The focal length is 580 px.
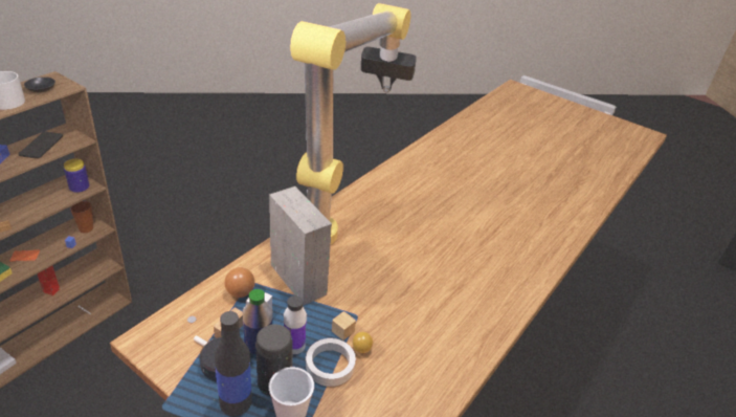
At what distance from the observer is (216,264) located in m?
2.69

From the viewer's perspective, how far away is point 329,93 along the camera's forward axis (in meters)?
1.20

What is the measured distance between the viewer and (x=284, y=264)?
4.321ft

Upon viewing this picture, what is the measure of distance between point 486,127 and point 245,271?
3.617 ft

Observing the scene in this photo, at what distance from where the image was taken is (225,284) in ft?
4.18

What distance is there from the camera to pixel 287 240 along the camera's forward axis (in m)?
1.26

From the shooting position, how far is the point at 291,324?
1138 millimetres

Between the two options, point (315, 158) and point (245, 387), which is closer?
point (245, 387)

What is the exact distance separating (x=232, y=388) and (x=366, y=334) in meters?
0.30

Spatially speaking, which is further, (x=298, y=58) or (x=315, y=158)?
(x=315, y=158)

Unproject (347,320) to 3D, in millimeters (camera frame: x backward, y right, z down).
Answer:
(-1232, -45, 235)

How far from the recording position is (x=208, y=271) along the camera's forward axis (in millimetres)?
2651

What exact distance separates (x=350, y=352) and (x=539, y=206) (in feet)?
2.58

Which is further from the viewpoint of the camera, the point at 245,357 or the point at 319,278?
the point at 319,278

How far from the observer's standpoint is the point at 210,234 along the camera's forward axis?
2.86 metres

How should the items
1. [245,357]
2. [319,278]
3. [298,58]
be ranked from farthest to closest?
[319,278]
[298,58]
[245,357]

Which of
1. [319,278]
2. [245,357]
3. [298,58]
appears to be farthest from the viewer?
[319,278]

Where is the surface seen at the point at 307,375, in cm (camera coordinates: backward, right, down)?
(-106.1, -11.0, 30.2)

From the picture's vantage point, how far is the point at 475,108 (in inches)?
84.29

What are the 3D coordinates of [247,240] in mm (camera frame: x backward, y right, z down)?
(-2843, -590, 156)

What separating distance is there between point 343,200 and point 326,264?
0.38 m

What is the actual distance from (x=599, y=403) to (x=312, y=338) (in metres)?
1.53

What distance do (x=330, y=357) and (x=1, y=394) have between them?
1.56m
